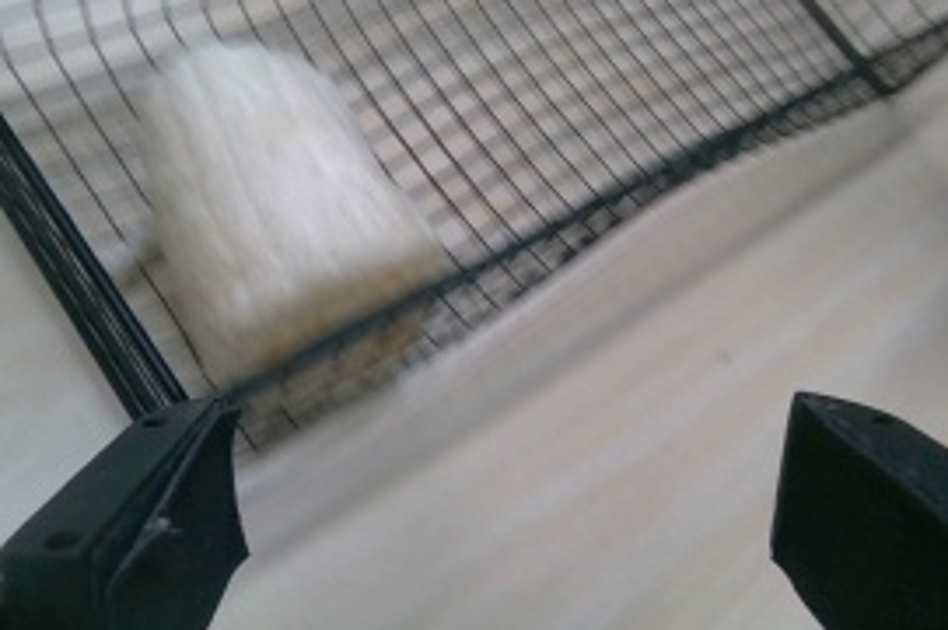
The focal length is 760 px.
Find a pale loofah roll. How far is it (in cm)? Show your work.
Position in the image: (292, 232)
Edge pixels: (188, 57), (332, 326)
Size in the image = sqrt((332 - 188)^2 + (326 - 57)^2) = 305 px
Physical size: about 7.7 cm
Distance = focal length * physical size / size in the image = 760 * 7.7 / 305 = 19.2 cm
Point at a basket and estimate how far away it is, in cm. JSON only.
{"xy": [554, 92], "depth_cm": 29.6}
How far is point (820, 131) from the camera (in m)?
0.336
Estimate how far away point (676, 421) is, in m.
0.261
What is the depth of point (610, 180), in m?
0.289
